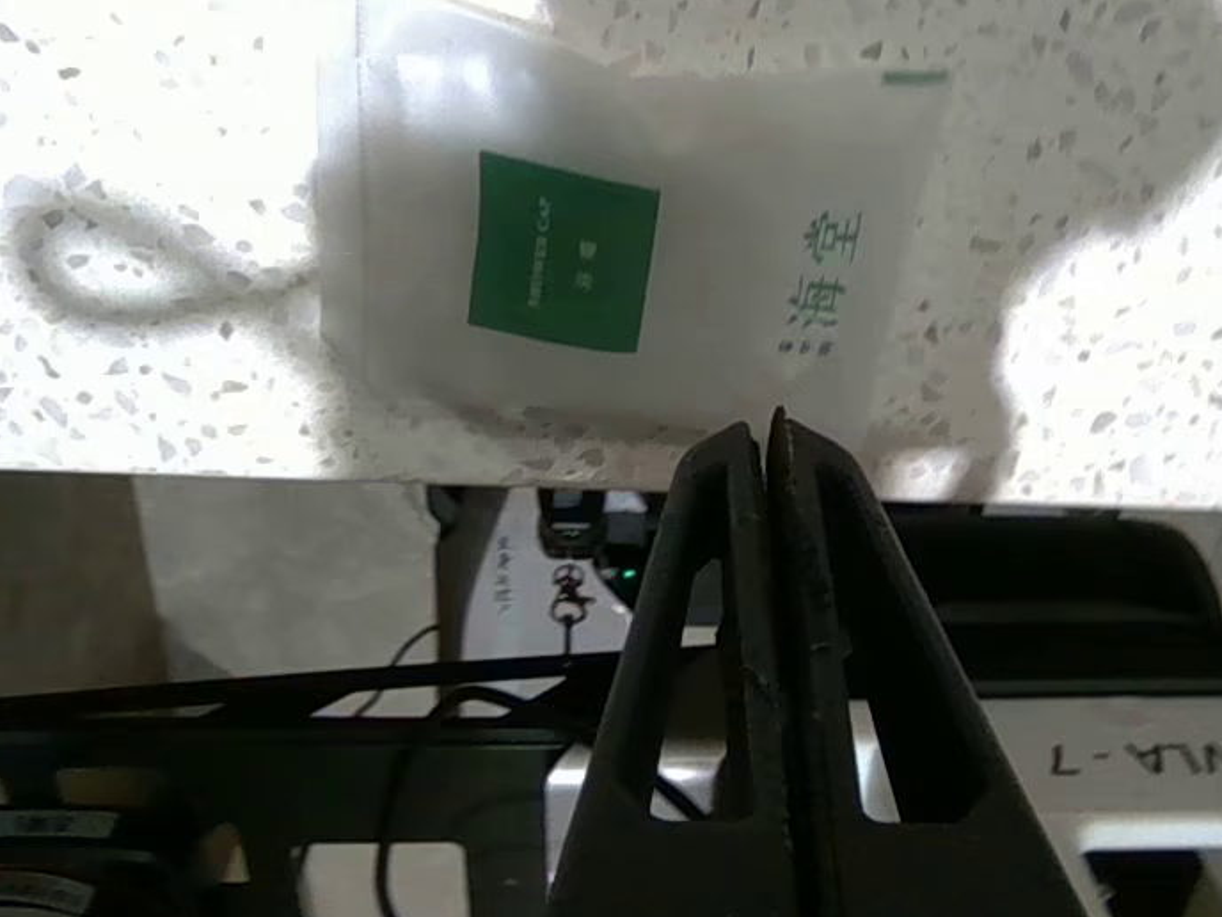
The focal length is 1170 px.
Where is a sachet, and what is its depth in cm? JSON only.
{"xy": [626, 249], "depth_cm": 17.8}
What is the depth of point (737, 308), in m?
0.187
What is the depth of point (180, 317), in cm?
20.1
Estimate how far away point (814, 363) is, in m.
0.195
